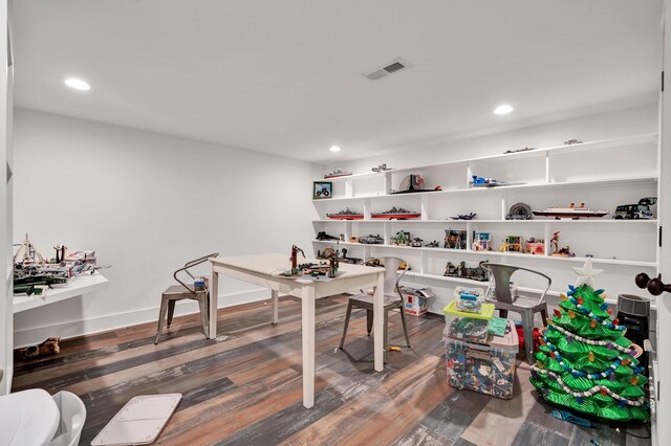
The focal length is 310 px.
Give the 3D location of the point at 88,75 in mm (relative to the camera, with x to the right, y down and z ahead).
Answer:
(-1889, -1127, 2379)

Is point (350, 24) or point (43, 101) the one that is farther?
point (43, 101)

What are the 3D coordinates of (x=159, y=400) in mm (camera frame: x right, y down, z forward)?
(-1200, 1215, 2125)

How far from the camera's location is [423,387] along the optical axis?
2.32 m

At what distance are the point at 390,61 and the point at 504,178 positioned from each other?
2.36m

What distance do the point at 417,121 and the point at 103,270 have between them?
3955 millimetres

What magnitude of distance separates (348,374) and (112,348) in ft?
7.65

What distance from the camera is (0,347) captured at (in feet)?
3.22

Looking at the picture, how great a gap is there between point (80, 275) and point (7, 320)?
159 centimetres

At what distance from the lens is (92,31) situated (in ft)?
6.00

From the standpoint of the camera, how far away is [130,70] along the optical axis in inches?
90.1

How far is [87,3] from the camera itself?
160 cm

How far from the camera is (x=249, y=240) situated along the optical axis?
15.8ft

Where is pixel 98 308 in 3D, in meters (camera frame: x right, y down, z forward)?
(-2.65, 0.96, 3.47)

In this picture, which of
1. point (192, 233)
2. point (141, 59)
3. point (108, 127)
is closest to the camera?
point (141, 59)

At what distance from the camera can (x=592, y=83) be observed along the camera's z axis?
97.0 inches

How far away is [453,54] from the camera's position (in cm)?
207

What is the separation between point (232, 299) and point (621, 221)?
15.1 feet

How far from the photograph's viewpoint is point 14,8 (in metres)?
1.63

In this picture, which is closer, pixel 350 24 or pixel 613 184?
pixel 350 24

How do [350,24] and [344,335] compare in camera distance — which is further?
[344,335]

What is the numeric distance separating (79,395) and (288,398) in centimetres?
149

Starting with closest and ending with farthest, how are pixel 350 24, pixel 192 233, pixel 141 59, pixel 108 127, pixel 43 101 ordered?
pixel 350 24 < pixel 141 59 < pixel 43 101 < pixel 108 127 < pixel 192 233
